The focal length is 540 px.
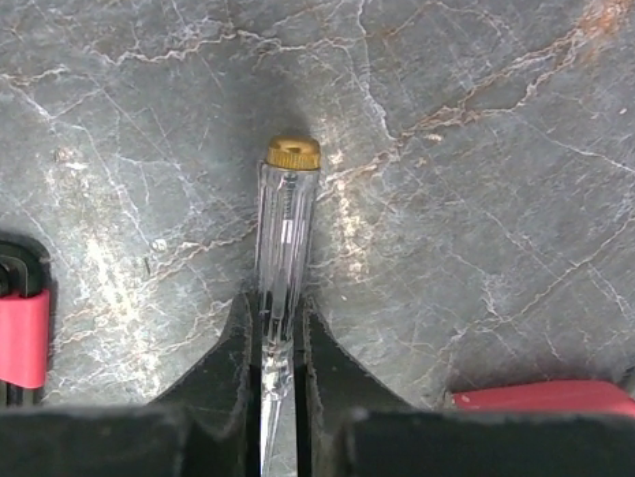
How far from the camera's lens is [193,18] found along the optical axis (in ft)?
0.417

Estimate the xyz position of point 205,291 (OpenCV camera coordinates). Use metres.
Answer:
(-0.032, 0.015, 0.150)

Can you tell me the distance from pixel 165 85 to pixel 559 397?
144 millimetres

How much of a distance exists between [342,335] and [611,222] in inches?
3.33

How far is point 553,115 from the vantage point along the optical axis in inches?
5.77

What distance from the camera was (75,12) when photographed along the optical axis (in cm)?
12.3

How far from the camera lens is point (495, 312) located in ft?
0.537

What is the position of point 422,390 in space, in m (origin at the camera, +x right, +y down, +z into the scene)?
(0.033, 0.048, 0.169)

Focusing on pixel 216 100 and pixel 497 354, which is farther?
pixel 497 354

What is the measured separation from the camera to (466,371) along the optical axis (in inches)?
6.66

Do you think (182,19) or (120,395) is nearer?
(182,19)

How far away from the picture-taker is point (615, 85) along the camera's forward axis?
14.6 centimetres

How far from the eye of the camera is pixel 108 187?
13.7cm

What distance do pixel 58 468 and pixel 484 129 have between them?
5.35 inches

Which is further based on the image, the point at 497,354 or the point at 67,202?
the point at 497,354

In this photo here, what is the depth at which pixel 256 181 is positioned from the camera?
0.464ft

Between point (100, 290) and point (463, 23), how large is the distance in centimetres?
11.9

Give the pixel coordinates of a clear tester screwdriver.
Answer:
(290, 223)
